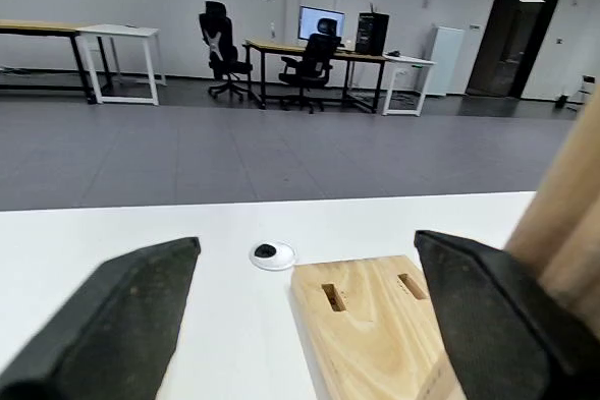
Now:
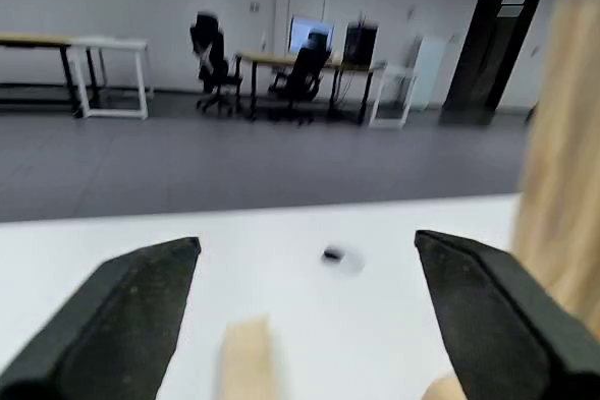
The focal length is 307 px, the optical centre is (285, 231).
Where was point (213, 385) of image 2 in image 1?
hidden
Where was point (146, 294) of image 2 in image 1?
on the gripper
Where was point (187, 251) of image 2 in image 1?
on the gripper
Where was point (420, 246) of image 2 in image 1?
on the gripper
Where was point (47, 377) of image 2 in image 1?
on the gripper
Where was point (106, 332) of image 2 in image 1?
on the gripper
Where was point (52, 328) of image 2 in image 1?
on the gripper
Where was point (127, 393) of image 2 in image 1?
on the gripper
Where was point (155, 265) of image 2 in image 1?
on the gripper
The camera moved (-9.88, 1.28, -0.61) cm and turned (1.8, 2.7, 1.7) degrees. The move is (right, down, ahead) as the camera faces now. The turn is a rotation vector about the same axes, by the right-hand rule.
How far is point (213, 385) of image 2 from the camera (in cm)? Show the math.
Match in image 1: hidden, so can't triangulate
Depth ≈ 22.7 cm
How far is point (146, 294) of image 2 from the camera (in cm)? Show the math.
Match in image 1: it moves with the camera, so can't triangulate
Depth ≈ 6.9 cm
